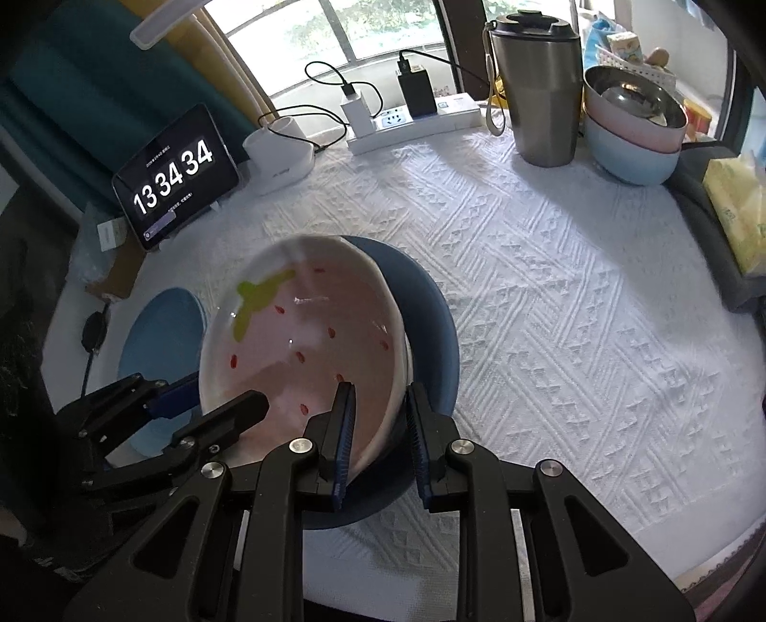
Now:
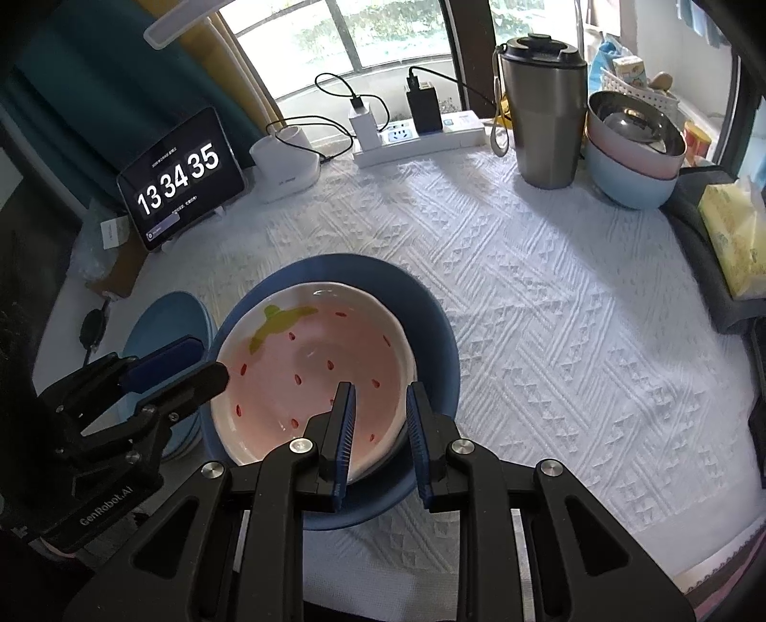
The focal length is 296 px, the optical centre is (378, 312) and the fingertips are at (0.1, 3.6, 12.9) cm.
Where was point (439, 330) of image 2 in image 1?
[438, 319]
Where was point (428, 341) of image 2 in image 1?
[427, 330]
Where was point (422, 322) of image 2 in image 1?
[421, 309]
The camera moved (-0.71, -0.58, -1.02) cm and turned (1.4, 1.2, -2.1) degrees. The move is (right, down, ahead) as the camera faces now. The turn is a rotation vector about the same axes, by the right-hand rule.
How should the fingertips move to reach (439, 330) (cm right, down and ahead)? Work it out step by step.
Match in image 1: (438, 319)
Lens distortion: small
With the camera's turn undone = (438, 319) rotated by (-1.4, -1.2, 2.1) degrees = (431, 328)
Parallax in x = 431 - 439 = -8 px, too small to triangulate
Depth by eye ≈ 14.6 cm
Right of the camera = (x - centre x) * depth / focal length = (439 - 378) * 14.6 / 296 = 3.0 cm
Down from the camera = (y - centre y) * depth / focal length = (330 - 312) * 14.6 / 296 = 0.9 cm
From the fingertips = (right, down, depth) - fingertips = (3.0, 0.9, 14.6) - (0.1, 3.6, 12.9) = (2.9, -2.7, 1.7) cm
Would the fingertips close on that exact spot? no
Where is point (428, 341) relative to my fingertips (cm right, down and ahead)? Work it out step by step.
Match in image 1: (427, 330)
Lens distortion: small
With the camera's turn undone = (427, 330) rotated by (-1.4, -1.2, 2.1) degrees = (420, 339)
Parallax in x = 420 - 428 = -8 px, too small to triangulate
Depth by eye ≈ 15.1 cm
Right of the camera = (x - centre x) * depth / focal length = (428 - 378) * 15.1 / 296 = 2.6 cm
Down from the camera = (y - centre y) * depth / focal length = (341 - 312) * 15.1 / 296 = 1.5 cm
From the fingertips = (right, down, depth) - fingertips = (2.6, 1.5, 15.1) - (0.1, 3.6, 12.9) = (2.5, -2.1, 2.2) cm
Would the fingertips close on that exact spot? no
